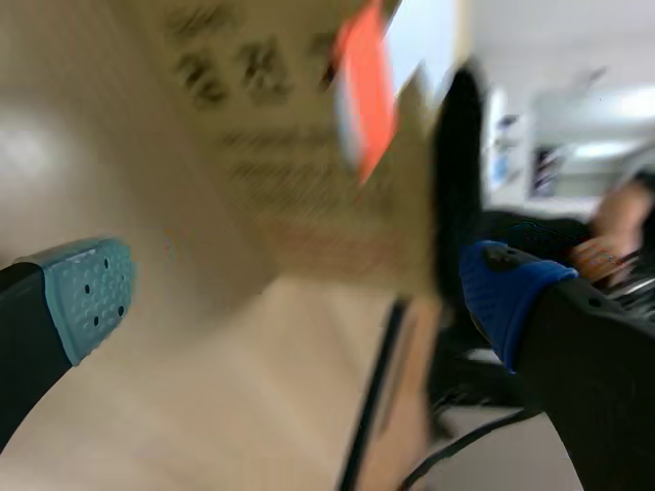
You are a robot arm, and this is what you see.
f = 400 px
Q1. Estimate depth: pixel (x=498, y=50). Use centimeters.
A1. 223.1

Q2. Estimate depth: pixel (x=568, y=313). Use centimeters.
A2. 7.6

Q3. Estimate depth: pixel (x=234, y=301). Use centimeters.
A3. 22.3

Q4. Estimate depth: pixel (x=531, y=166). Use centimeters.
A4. 239.4

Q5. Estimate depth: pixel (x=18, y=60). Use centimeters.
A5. 12.0

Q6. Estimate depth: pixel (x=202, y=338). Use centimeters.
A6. 20.1

